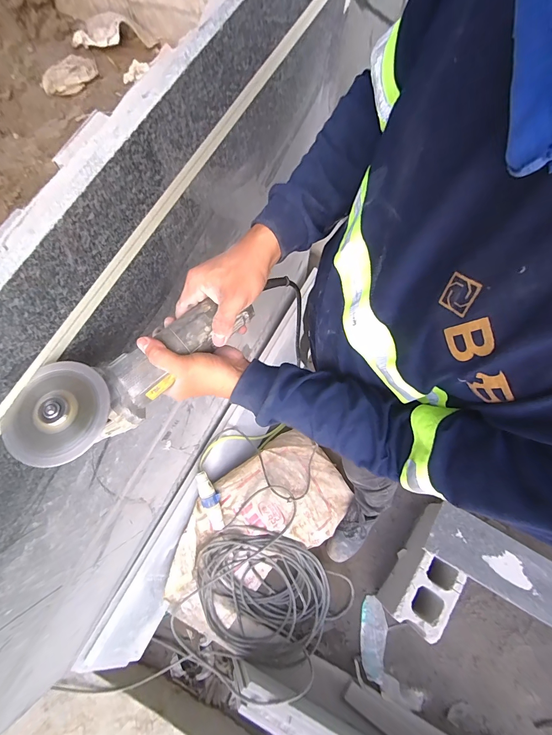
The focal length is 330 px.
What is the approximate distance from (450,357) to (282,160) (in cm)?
63.3

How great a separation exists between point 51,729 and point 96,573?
878mm

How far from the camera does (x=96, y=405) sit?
1.083 ft

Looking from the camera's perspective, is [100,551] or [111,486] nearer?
[111,486]

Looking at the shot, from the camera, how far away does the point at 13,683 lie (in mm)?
598

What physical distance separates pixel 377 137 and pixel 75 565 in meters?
0.853

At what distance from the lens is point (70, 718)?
1039 mm

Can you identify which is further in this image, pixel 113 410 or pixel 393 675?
pixel 393 675

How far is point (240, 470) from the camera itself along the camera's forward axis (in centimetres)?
109.6

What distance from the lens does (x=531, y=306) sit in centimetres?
17.3

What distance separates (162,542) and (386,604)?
77.8 cm

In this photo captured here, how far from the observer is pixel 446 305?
0.716ft

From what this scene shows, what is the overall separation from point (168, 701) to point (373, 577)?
3.012 feet

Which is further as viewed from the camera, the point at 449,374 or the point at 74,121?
the point at 74,121

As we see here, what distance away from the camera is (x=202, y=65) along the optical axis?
38.4cm

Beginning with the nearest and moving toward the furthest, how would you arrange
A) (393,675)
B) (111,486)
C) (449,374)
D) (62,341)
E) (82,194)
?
1. (449,374)
2. (82,194)
3. (62,341)
4. (111,486)
5. (393,675)

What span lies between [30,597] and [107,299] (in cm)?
53.4

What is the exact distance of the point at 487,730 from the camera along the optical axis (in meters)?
0.992

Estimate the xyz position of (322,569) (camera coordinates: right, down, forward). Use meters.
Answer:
(0.171, 0.746, 1.117)

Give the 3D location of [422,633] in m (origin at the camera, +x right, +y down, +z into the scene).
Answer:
(0.461, 0.843, 0.942)

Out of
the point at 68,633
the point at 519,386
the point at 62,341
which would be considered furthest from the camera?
the point at 68,633

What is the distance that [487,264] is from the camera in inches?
7.47

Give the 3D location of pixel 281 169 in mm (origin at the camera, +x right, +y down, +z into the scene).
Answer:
(12, -401, 710)
